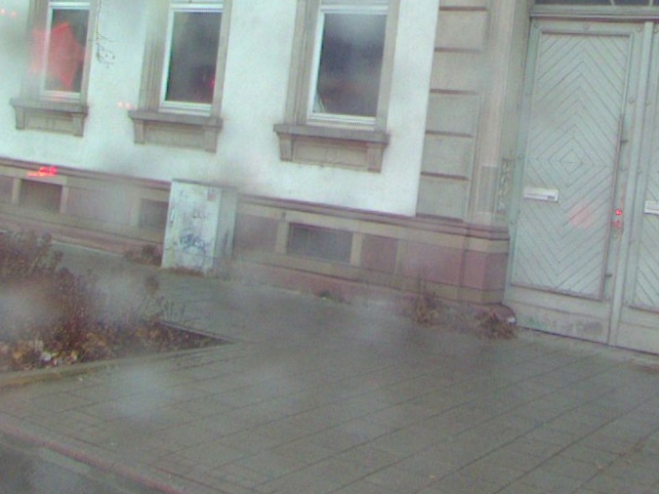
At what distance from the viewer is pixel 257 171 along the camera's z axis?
1152 centimetres

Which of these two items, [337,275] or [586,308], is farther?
[337,275]

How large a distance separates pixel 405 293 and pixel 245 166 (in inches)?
108

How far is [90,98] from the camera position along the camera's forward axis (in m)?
13.1

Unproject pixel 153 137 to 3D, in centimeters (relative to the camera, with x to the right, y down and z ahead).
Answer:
(-224, -137, 1247)

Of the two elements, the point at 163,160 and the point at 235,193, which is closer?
the point at 235,193

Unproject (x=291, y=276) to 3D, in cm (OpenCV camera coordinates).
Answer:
(-43, 32, 1109)

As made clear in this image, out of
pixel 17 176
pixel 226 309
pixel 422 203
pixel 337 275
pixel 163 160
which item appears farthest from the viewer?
pixel 17 176

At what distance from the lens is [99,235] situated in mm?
12938

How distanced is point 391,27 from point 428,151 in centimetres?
145

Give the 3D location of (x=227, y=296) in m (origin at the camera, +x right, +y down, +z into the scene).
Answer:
(-1.12, 0.52, 10.94)

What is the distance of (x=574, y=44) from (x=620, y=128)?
984 mm

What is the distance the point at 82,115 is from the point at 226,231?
3126mm

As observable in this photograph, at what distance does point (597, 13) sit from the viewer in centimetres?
956

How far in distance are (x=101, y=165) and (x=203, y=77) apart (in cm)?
207

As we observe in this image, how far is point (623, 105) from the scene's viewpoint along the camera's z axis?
9456 mm

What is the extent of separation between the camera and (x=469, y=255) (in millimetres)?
9894

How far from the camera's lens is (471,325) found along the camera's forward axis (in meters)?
9.40

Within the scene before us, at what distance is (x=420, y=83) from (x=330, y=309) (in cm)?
251

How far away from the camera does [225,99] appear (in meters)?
11.8

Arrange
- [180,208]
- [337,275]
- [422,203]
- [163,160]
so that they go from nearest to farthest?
[422,203] < [337,275] < [180,208] < [163,160]

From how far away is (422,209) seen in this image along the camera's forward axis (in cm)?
1011

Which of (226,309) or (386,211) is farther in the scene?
(386,211)
